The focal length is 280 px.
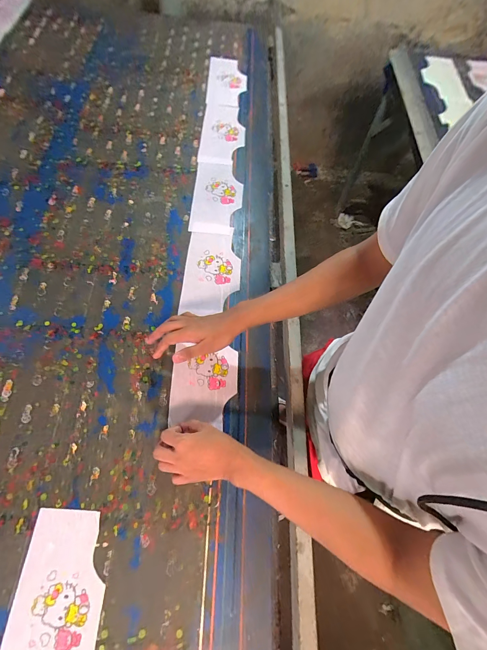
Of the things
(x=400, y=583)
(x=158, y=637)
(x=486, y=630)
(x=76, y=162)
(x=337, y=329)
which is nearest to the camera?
(x=486, y=630)

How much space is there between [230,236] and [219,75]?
2.467 feet

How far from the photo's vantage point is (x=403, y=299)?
12.13 inches

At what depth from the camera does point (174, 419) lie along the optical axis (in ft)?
1.824

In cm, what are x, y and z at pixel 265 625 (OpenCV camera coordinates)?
(3.6, 48.6, 46.0)

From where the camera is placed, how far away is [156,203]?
78.8 centimetres

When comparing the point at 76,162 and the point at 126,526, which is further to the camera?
the point at 76,162

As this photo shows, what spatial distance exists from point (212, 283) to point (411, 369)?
491 millimetres

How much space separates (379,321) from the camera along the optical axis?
1.165ft

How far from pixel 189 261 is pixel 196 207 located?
0.596 ft

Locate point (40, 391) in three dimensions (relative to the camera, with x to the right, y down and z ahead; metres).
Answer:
(-0.407, 0.134, 0.569)

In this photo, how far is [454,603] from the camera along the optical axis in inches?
9.65

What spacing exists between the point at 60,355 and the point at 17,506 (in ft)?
0.891

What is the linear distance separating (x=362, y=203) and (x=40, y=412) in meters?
2.286

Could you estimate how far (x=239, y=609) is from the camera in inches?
18.25

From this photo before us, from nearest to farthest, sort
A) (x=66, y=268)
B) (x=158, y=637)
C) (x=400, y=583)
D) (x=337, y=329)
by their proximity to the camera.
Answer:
(x=400, y=583)
(x=158, y=637)
(x=66, y=268)
(x=337, y=329)

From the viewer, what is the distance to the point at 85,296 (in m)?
0.658

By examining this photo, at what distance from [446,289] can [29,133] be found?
1203 millimetres

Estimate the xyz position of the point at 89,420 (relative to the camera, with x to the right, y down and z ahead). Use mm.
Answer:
(-301, 187, 552)

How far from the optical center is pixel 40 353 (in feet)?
1.969

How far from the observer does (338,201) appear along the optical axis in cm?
207.6

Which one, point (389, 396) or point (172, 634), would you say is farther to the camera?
point (172, 634)
